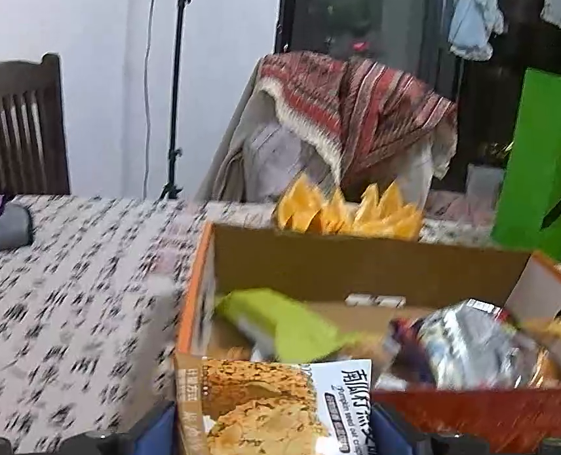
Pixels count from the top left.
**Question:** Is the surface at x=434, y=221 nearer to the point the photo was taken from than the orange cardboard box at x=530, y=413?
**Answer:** nope

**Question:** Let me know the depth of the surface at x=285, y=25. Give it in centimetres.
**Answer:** Close to 191.7 cm.

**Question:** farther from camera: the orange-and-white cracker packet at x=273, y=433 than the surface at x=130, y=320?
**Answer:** nope

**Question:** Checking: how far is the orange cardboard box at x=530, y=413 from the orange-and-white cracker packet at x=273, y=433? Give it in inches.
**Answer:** Straight line: 7.4 in.

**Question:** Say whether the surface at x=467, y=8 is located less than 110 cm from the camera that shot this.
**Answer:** nope

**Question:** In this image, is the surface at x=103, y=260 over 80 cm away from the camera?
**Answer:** nope

